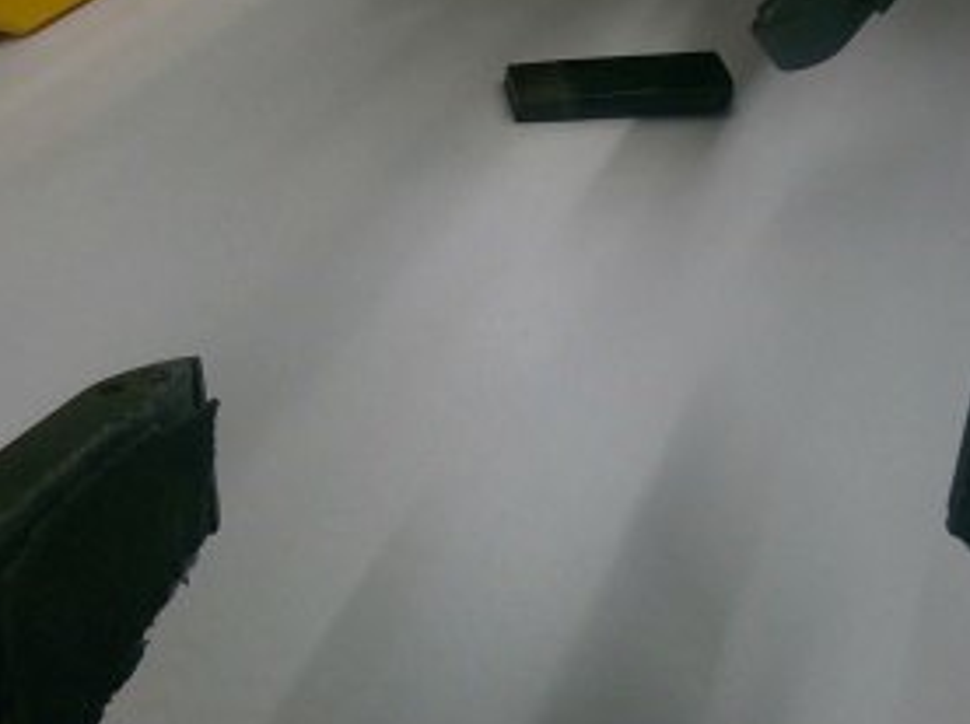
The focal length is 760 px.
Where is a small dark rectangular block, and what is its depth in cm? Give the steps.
Pixel: (677, 82)
Endpoints: (509, 93), (730, 82)
Apparent span = sqrt((730 - 509)^2 + (93 - 82)^2) = 221 px
Actual span ≈ 6.1 cm
Distance from the camera = focal length * actual span / apparent span = 760 * 6.1 / 221 = 21.0 cm
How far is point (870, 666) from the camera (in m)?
0.136
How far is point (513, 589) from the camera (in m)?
0.136
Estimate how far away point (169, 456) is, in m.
0.078
